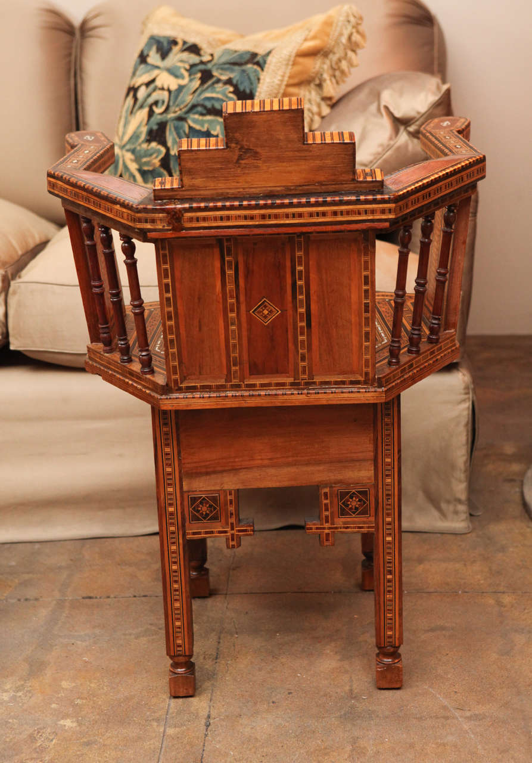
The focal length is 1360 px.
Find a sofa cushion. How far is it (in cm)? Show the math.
Location: (63, 307)
Endpoints: (8, 310), (414, 256)
Apparent size = sqrt((414 - 8)^2 + (310 - 256)^2) = 410 px
Physical size: about 70.7 cm
Distance from the camera = focal length * physical size / apparent size = 1360 * 70.7 / 410 = 234.5 cm
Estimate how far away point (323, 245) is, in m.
1.769
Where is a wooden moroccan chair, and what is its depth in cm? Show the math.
Location: (272, 332)
Endpoints: (190, 694), (267, 103)
Apparent size = sqrt((267 - 190)^2 + (694 - 103)^2) = 596 px
Physical size: about 80.0 cm
Distance from the camera = focal length * physical size / apparent size = 1360 * 80.0 / 596 = 182.6 cm
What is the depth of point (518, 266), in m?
3.240
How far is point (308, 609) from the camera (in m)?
2.182
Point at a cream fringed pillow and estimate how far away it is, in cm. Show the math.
Location: (220, 76)
Endpoints: (120, 120), (362, 30)
Apparent size = sqrt((362 - 120)^2 + (120 - 30)^2) = 258 px
Physical size: about 48.5 cm
Distance from the camera = focal length * physical size / apparent size = 1360 * 48.5 / 258 = 255.7 cm
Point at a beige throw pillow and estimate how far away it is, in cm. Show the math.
Location: (390, 117)
Endpoints: (320, 128), (448, 86)
Apparent size = sqrt((448 - 320)^2 + (128 - 86)^2) = 135 px
Physical size: about 24.3 cm
Distance from the camera = focal length * physical size / apparent size = 1360 * 24.3 / 135 = 244.8 cm
